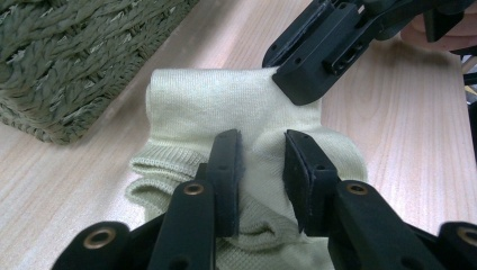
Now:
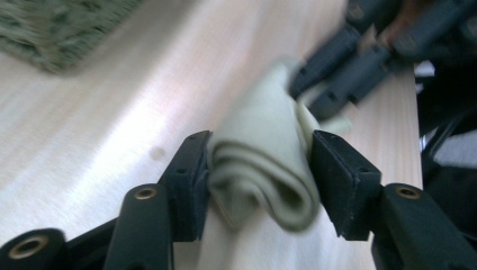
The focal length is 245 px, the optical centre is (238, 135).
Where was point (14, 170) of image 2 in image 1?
[21, 252]
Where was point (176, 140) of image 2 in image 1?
hidden
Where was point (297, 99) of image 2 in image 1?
moved
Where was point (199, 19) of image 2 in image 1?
[206, 66]
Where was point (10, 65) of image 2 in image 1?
[27, 142]
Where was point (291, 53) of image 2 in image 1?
hidden
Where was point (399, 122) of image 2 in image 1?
[448, 155]
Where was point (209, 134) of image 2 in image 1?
on the gripper
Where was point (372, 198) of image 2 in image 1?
on the gripper
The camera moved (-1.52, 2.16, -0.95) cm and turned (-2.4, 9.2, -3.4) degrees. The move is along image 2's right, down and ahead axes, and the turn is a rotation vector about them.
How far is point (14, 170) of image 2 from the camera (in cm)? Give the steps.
Same point in image 1: (21, 252)
Lens distortion: small
Corrected for the turn = (21, 252) rotated by (2.4, -9.2, 3.4) degrees = (-64, 243)
Parallax in x = -64 - 14 = -78 px
Pixels from centre = -64 - 238 = -302 px
Depth = (focal length * move right - pixels from centre * move ahead) / parallax = (245 * (-1.52) - (-302) * (-0.95)) / (-78) = (-372.4 - 286.9) / (-78) = -659.3 / (-78) = 8.5 cm
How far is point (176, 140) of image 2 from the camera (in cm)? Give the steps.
Same point in image 1: hidden, so can't triangulate
Depth by eye ~ 11.0 cm
